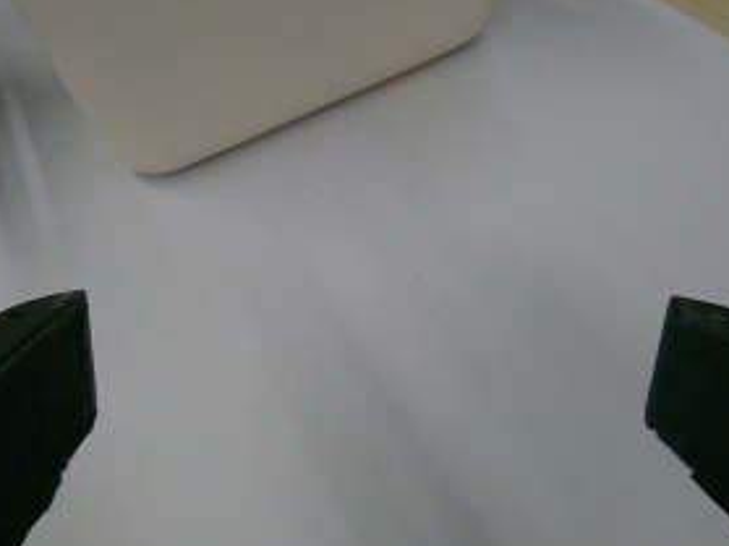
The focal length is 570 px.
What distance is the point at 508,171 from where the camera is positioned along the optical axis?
0.298 m

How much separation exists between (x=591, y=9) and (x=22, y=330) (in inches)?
15.52

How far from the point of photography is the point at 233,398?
23.5cm

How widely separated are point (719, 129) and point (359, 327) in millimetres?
217

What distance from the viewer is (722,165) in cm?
29.4

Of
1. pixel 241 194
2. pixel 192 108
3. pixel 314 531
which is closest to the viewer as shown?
pixel 314 531

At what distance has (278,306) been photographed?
259 millimetres

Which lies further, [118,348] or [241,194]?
[241,194]

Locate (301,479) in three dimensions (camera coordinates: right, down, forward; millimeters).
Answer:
(-24, 79, 216)

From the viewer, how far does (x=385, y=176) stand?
0.300 metres

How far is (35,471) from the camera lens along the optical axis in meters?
0.069

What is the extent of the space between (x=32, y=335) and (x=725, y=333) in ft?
0.293

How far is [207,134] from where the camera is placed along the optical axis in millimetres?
289

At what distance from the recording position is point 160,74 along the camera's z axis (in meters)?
0.249

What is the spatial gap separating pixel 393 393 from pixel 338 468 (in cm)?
3.7

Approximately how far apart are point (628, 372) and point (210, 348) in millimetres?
173

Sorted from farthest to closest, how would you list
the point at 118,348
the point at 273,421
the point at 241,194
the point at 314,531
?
the point at 241,194
the point at 118,348
the point at 273,421
the point at 314,531

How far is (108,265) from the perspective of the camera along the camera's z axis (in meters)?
0.276

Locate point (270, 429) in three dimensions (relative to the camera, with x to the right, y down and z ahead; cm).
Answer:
(-3.8, 6.3, 22.7)

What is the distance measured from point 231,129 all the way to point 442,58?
141 mm

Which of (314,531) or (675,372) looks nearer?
(675,372)

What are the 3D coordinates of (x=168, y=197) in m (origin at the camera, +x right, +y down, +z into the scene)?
(-0.106, -0.041, 0.299)

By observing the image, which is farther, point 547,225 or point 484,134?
point 484,134
